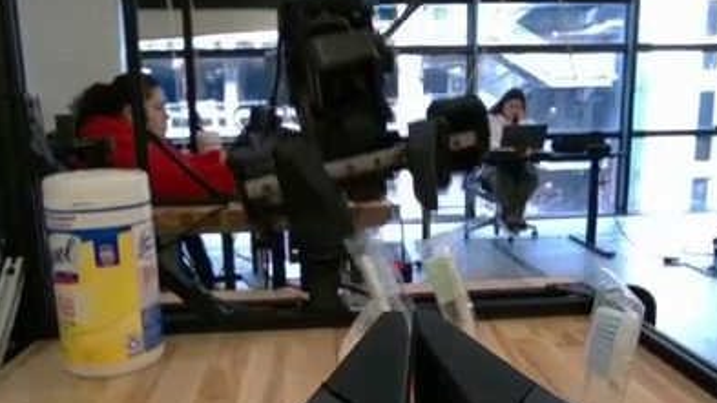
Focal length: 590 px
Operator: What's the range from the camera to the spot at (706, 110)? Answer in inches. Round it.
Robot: Close to 187 inches.
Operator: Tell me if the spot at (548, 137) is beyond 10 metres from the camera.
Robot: No
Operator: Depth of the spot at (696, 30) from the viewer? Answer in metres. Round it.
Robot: Approximately 4.70 metres.
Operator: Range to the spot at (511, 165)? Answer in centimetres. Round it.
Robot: I'd say 418 centimetres.
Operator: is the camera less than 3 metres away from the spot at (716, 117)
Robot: No
